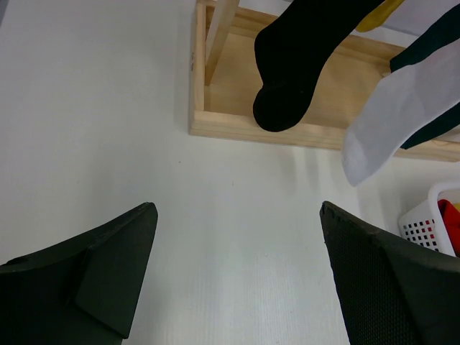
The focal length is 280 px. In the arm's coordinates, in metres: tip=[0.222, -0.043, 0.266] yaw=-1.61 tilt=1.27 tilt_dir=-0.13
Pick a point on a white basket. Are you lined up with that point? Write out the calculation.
White basket: pixel (422, 226)
Going straight down, the gripper lands at: (181, 256)
Gap right in the picture ~ 0.358 m
Gap up in the picture ~ 0.049 m
Picture right, in the arm's axes = (cos(yaw), sin(yaw)) = (cos(-1.61), sin(-1.61)) = (-0.039, -0.999)
Picture up, in the arm's axes = (-sin(yaw), cos(yaw)) = (0.999, -0.039)
Move = gap right * picture right + gap up * picture up = 0.358 * (-0.039, -0.999) + 0.049 * (0.999, -0.039) = (0.035, -0.360) m
Target = tip + move = (0.222, -0.043) + (0.035, -0.360) = (0.257, -0.403) m
Distance to move = sqrt(0.035**2 + (-0.360)**2) = 0.362 m
Lined up (within 0.02 m)? 0.362 >= 0.02, so no
